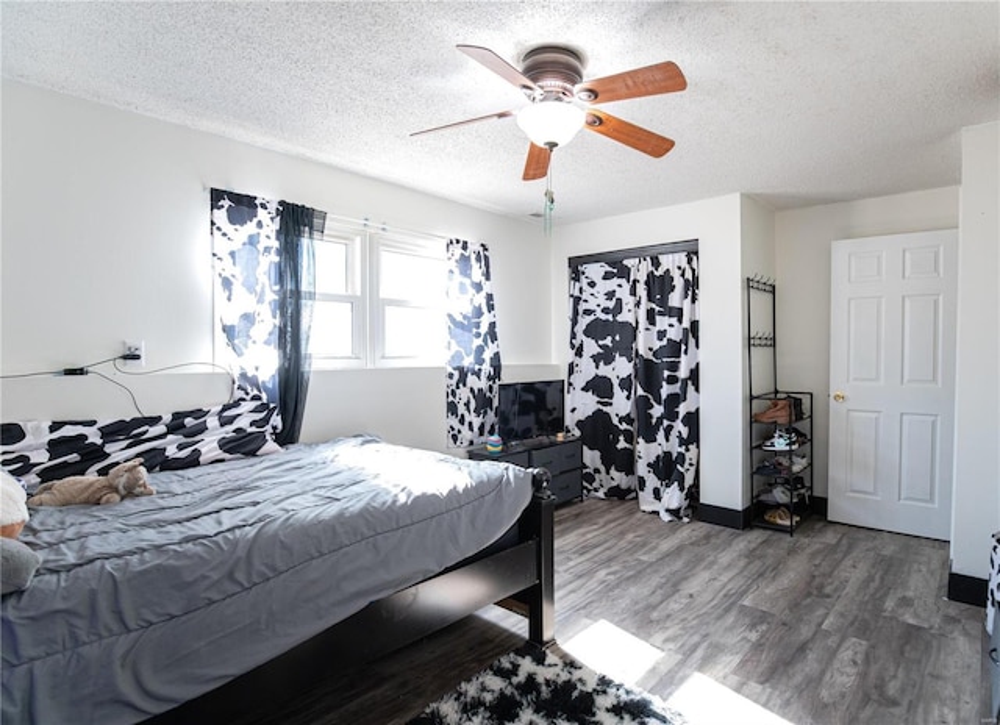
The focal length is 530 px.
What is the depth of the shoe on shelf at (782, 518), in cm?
393.8
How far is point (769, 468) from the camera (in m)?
3.963
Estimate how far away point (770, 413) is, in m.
3.969
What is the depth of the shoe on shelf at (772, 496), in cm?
397.3
